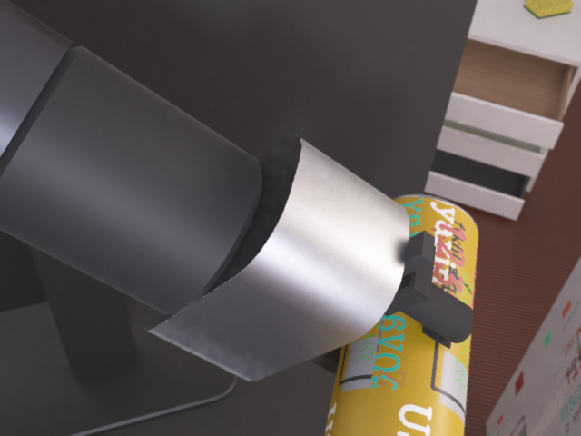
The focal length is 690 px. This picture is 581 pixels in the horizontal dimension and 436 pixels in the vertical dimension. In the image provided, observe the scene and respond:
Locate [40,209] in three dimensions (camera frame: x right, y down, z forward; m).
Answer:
(-0.077, -0.003, 0.211)

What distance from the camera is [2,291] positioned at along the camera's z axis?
1.735 ft

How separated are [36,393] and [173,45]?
0.332 meters

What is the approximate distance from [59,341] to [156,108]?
0.447 m

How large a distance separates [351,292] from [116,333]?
1.271 feet

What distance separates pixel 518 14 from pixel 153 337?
1.465m

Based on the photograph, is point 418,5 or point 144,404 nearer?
point 418,5

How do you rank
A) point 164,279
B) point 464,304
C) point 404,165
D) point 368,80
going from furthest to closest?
point 404,165 → point 368,80 → point 464,304 → point 164,279

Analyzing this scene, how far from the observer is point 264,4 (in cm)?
42.2

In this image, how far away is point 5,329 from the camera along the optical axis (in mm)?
623

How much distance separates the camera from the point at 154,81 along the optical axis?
0.437 metres

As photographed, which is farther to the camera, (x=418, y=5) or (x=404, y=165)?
(x=404, y=165)

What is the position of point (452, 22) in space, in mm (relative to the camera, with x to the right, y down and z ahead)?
(113, -136, 480)

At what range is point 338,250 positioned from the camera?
222 mm

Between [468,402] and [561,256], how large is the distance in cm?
52.3

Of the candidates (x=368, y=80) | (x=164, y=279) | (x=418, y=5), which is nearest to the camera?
(x=164, y=279)

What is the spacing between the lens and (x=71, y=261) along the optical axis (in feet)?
0.753

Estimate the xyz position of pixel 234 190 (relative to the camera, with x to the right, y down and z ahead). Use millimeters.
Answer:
(-19, -9, 231)

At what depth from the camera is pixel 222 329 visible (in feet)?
0.828

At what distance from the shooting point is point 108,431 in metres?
0.571

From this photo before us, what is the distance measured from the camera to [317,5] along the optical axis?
0.435 m

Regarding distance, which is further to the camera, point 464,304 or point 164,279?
point 464,304

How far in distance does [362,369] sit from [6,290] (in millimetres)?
360
